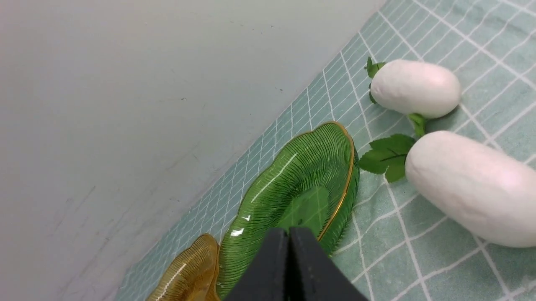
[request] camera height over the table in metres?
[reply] 0.227
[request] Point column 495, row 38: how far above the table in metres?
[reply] 0.000
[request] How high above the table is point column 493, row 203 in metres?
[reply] 0.040
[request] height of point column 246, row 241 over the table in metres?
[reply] 0.018
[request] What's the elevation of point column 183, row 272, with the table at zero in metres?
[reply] 0.025
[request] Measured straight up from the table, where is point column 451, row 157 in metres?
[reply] 0.049
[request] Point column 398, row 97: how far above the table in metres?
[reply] 0.040
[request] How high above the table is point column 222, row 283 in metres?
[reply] 0.032
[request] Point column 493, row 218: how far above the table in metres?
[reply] 0.035
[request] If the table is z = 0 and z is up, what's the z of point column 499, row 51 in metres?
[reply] 0.000
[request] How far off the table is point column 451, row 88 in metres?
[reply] 0.023
